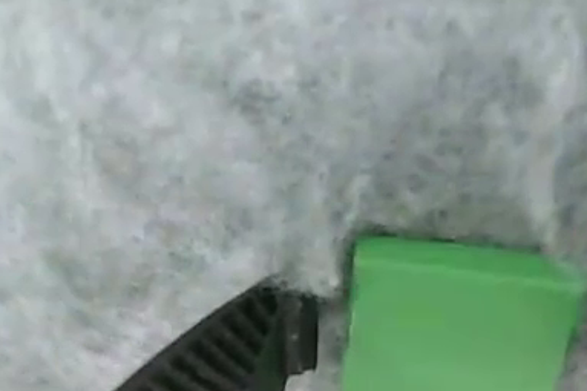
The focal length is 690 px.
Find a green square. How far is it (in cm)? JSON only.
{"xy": [455, 339], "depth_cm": 11.1}
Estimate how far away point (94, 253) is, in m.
0.118
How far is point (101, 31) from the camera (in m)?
0.098
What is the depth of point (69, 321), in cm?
12.5
